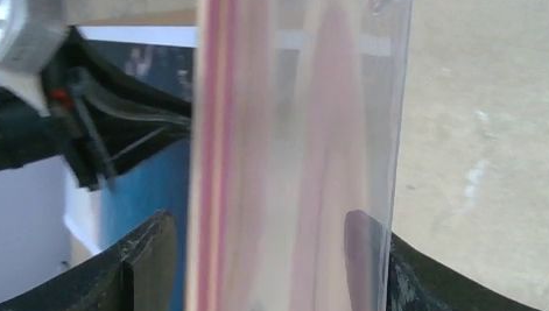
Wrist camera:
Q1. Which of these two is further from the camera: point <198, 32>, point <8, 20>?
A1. Point <198, 32>.

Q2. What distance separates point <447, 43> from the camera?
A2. 9.4 inches.

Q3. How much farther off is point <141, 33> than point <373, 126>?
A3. 9.1 inches.

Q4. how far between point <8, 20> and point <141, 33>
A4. 10.0 inches.

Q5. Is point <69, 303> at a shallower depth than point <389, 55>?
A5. Yep.

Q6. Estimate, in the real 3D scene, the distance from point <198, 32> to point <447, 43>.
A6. 8.2 inches.

